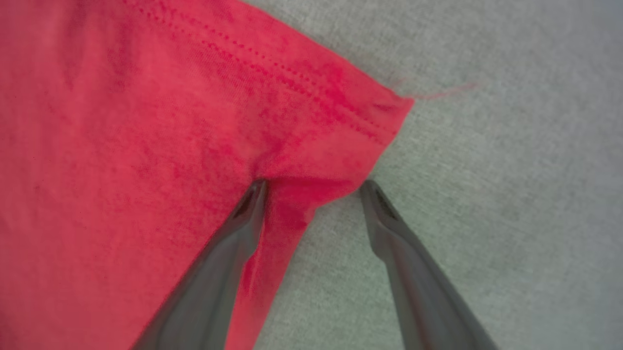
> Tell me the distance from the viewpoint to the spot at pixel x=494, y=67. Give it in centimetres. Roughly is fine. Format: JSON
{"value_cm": 8}
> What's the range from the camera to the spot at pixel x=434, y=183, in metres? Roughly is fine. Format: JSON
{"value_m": 0.09}
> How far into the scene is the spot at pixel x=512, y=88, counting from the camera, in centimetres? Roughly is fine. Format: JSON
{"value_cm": 8}
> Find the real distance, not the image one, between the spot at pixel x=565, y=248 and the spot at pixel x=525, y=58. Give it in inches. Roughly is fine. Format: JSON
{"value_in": 4}
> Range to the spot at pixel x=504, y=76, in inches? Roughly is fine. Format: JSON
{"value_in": 3}
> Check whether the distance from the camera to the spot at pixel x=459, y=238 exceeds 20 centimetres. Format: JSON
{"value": false}
